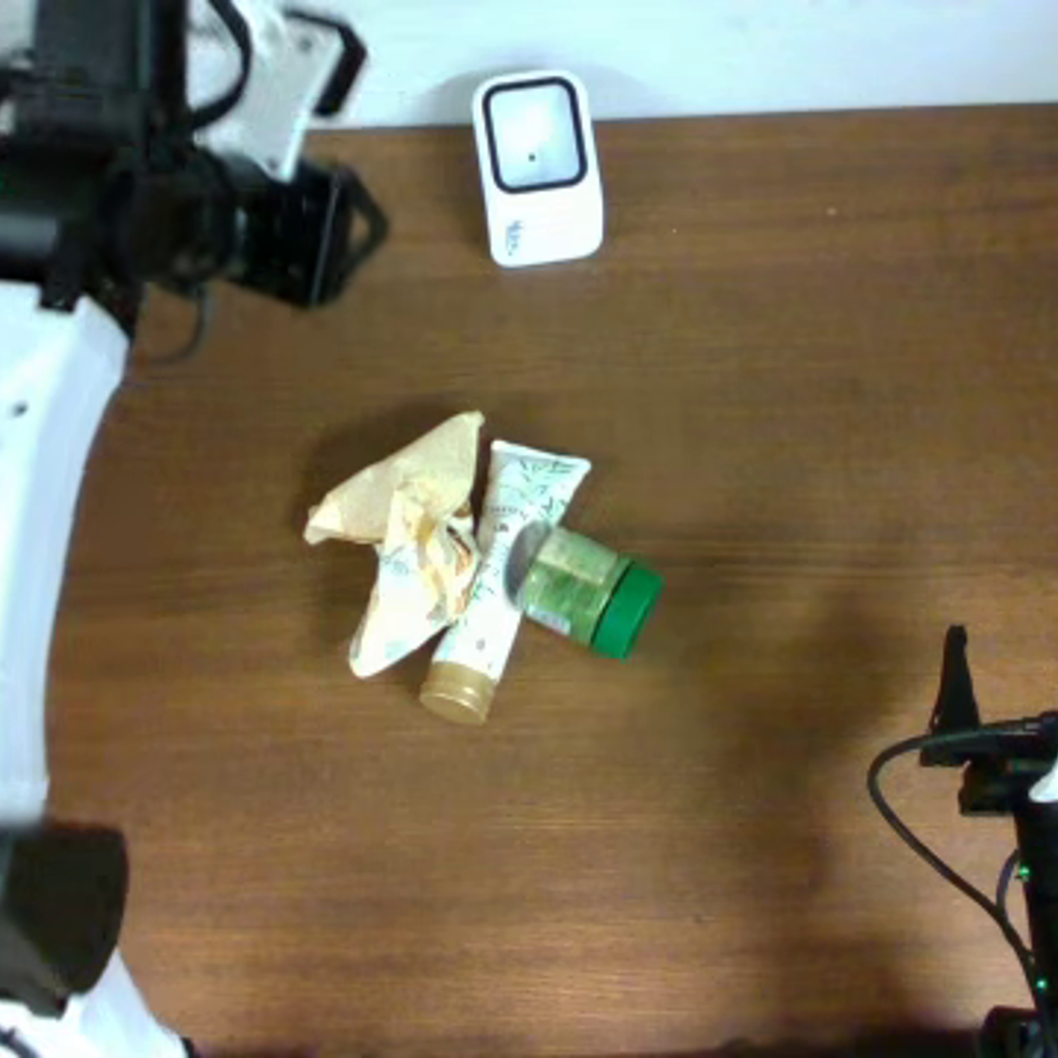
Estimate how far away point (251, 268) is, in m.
0.63
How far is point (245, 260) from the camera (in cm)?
61.4
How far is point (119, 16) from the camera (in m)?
0.51
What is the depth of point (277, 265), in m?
0.63
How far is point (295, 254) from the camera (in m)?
0.63
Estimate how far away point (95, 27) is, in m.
0.51
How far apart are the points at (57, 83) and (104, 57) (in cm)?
2.1
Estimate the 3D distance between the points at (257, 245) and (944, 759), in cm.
45.3
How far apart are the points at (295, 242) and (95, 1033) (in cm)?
36.0
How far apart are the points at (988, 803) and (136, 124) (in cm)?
55.3
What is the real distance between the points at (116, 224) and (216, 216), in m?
0.11
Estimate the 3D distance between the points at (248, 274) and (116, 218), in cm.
16.2
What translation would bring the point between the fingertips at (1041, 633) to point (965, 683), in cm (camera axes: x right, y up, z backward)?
-5.6, -2.5, 3.5
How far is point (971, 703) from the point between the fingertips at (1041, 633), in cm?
8.1
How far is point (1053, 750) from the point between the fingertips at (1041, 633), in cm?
9.0
